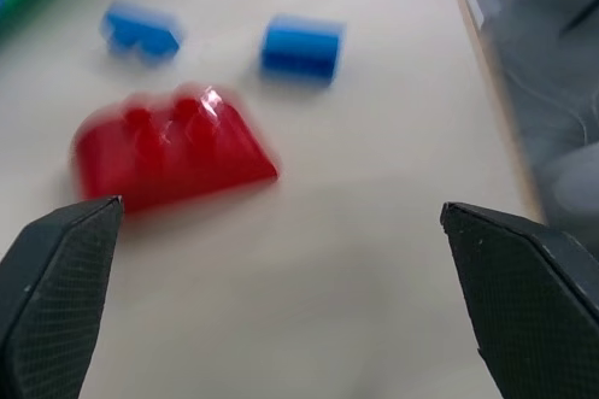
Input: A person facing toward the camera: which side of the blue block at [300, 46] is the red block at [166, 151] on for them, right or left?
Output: right
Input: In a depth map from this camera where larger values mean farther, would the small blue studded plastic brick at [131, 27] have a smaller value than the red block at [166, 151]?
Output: no
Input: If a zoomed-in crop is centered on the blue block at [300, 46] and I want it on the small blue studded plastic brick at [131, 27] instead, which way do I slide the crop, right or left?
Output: left
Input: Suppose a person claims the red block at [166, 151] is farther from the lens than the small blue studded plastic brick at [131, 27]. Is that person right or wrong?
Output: wrong
